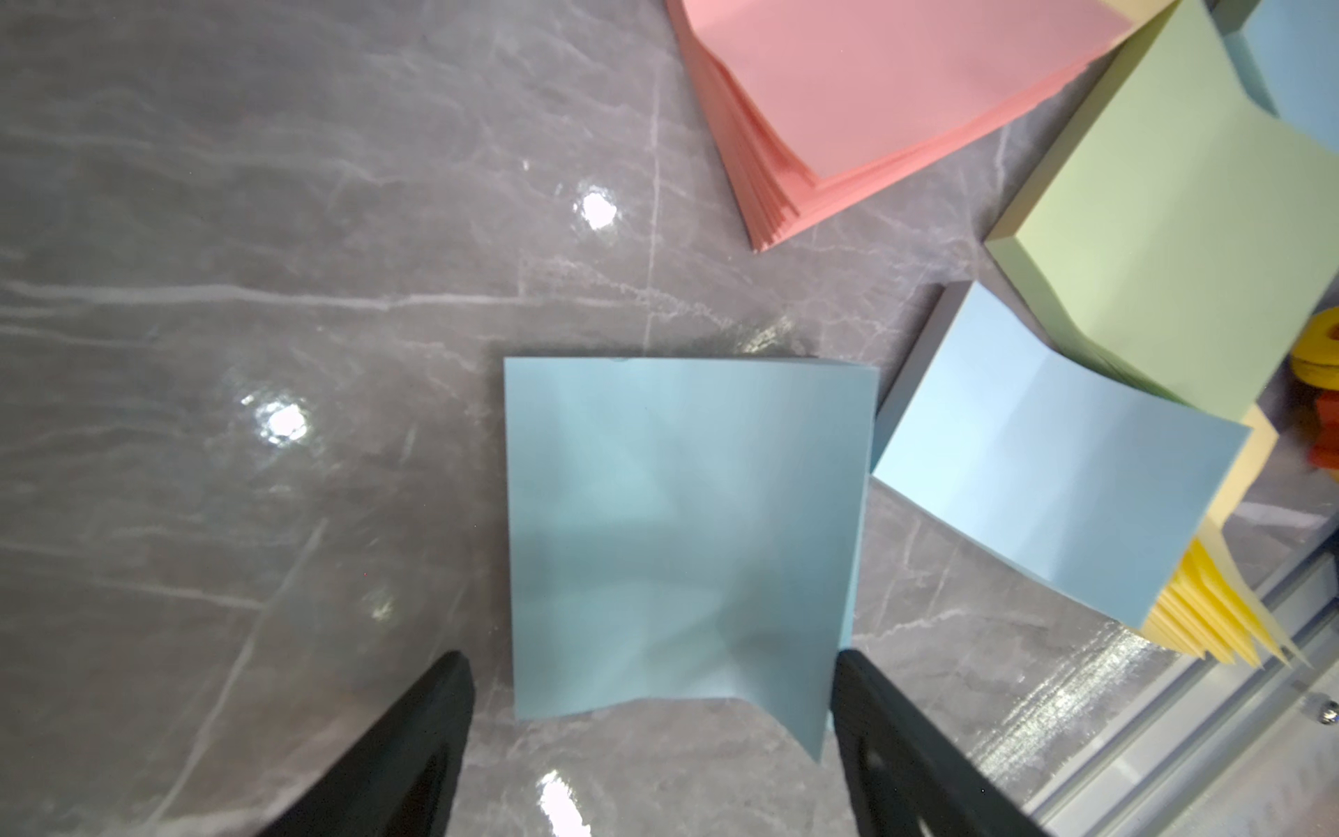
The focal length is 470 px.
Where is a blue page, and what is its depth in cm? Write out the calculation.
Pixel: (690, 472)
Edges: (654, 697), (693, 359)
Size in the image = sqrt((693 - 654)^2 + (697 - 359)^2) = 340 px
Real size ≈ 7.5 cm
Depth = focal length * real size / size in the image = 470 * 7.5 / 340 = 10.4 cm
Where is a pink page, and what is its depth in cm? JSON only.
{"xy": [862, 77], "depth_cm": 9.0}
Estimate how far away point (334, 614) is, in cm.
10.0
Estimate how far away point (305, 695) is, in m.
0.10
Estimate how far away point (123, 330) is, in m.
0.08
